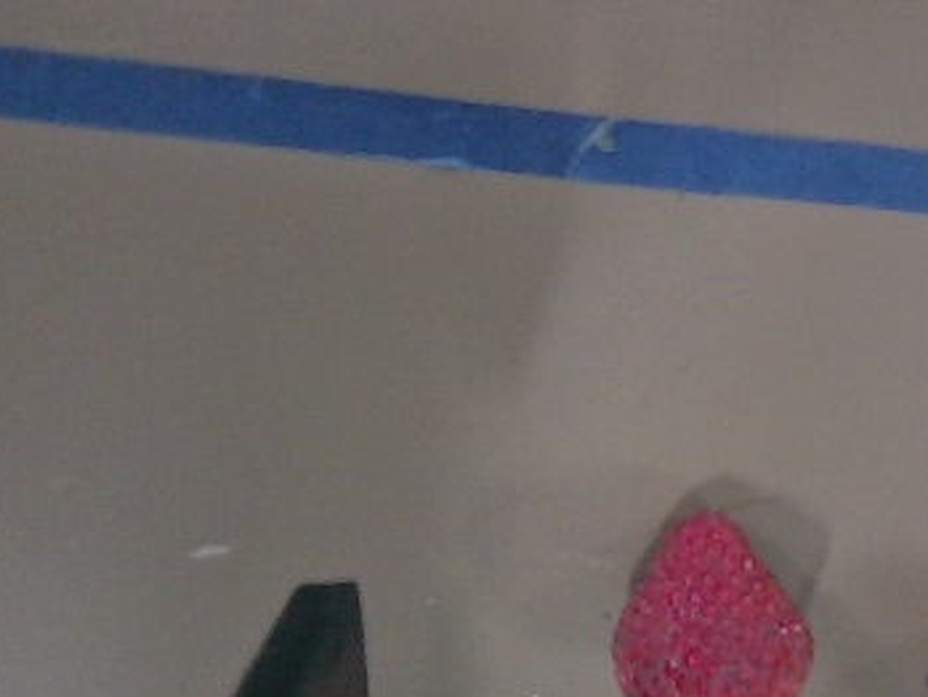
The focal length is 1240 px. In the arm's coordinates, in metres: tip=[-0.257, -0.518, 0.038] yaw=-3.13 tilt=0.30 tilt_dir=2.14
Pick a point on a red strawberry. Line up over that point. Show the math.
Red strawberry: pixel (713, 639)
Where the gripper would land: (675, 439)
Gap right in the picture: about 0.002 m
Gap up in the picture: about -0.022 m
Picture right, in the arm's axes = (cos(yaw), sin(yaw)) = (cos(-3.13), sin(-3.13)) = (-1.000, -0.012)
Picture up, in the arm's axes = (-sin(yaw), cos(yaw)) = (0.012, -1.000)
Move = gap right * picture right + gap up * picture up = 0.002 * (-1.000, -0.012) + (-0.022) * (0.012, -1.000) = (-0.002, 0.022) m
Goal = tip + move = (-0.257, -0.518) + (-0.002, 0.022) = (-0.259, -0.496) m
Distance to move = sqrt((-0.002)^2 + 0.022^2) = 0.022 m
Lined up before the move (within 0.02 m)? 0.022 >= 0.02, so no
